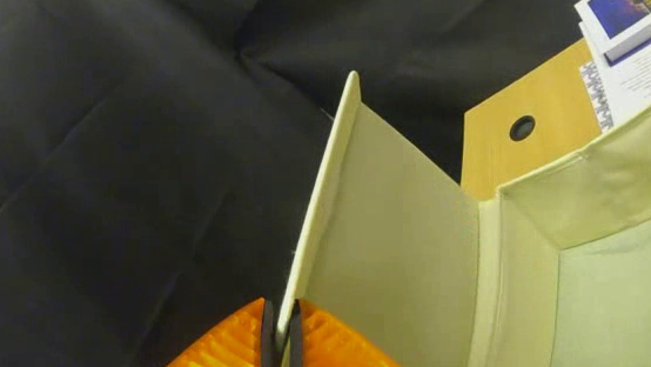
Prompt: Camera distance of the surface at 234,287, in inches? Just the number.
Response: 28.4

Prompt: How much more distant from the viewpoint is the surface at 127,311 than the surface at 483,259, in inches? Just the number.
Response: 11.1

Prompt: How far away does the surface at 528,192 sit from the point where this was shot, in inches? Just the number.
Response: 13.0

